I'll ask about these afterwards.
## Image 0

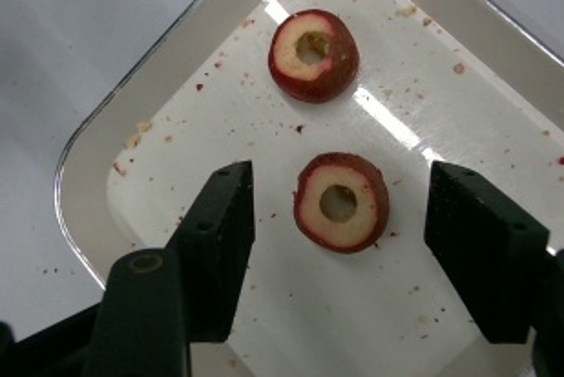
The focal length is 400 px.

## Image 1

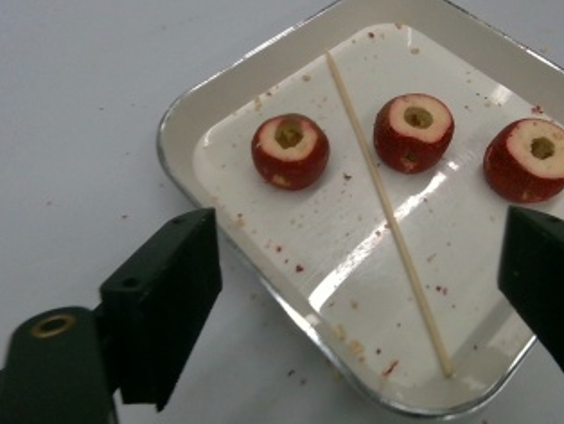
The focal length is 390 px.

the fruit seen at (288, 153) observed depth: 140 millimetres
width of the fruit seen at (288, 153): 28 millimetres
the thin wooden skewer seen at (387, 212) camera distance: 147 millimetres
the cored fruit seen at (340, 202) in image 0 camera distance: 118 millimetres
